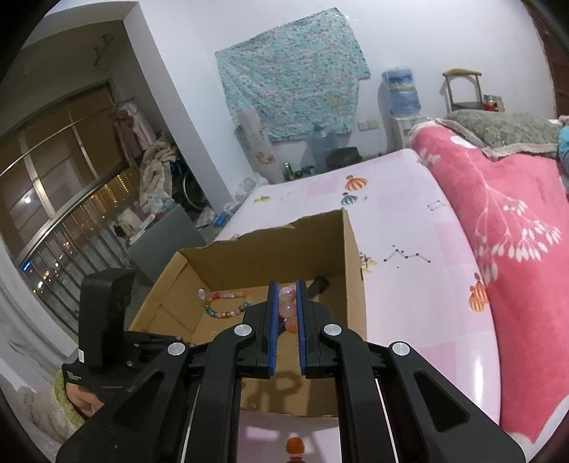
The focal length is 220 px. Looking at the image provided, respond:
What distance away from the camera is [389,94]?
127.9 cm

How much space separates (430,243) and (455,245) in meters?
0.043

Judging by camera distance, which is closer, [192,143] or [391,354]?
[391,354]

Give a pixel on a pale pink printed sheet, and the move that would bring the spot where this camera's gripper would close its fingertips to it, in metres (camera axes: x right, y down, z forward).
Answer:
[408, 232], offset (0.197, -0.043, 0.202)

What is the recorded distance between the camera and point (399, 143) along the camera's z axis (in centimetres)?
150.5

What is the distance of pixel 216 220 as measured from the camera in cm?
197.3

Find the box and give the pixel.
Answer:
[351,249]

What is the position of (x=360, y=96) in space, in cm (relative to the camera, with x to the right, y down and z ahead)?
(57.5, -114.2, 148.1)

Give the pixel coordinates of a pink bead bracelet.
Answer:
(287,310)

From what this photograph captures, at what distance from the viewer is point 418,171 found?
0.443 meters

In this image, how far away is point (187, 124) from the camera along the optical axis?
4.803 ft

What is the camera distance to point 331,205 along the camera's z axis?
0.499m

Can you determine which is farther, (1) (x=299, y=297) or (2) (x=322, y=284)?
(2) (x=322, y=284)

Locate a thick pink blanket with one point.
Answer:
(515, 213)

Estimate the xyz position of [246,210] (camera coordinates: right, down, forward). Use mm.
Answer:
(-135, -77, 664)

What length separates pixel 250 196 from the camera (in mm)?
748

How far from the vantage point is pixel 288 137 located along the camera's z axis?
1874 millimetres

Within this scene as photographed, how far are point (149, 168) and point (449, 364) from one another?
2334 mm

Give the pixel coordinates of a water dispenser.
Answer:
(399, 93)

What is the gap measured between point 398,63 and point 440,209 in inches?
65.29

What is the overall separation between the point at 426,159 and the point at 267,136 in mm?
1630

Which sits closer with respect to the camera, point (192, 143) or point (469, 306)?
point (469, 306)
